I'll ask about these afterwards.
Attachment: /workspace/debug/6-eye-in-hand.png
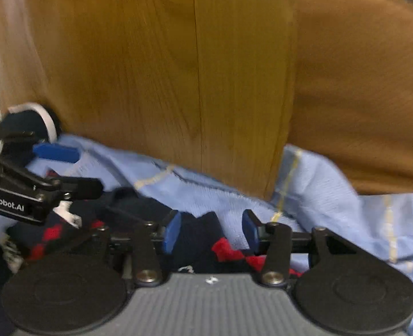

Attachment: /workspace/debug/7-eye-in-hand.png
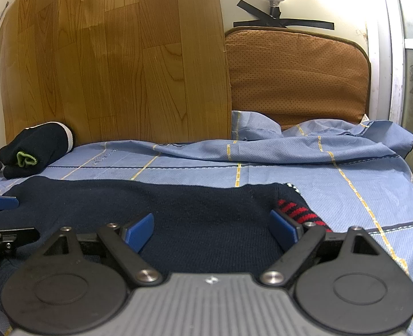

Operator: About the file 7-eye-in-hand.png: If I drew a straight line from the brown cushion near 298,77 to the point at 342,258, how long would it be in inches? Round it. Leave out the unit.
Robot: 15
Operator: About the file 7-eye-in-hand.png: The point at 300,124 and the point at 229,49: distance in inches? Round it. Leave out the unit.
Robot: 8
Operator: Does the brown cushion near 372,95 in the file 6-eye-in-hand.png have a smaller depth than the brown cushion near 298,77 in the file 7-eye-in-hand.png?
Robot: Yes.
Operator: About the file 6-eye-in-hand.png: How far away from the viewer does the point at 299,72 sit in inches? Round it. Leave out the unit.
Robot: 6
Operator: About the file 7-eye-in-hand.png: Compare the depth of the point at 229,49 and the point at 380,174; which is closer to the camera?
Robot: point at 380,174
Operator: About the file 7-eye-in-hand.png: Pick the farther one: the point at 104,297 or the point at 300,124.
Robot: point at 300,124
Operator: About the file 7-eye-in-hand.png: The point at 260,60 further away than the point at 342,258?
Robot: Yes.
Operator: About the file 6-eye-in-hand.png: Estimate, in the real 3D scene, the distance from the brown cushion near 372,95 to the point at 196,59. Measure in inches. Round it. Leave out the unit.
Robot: 6
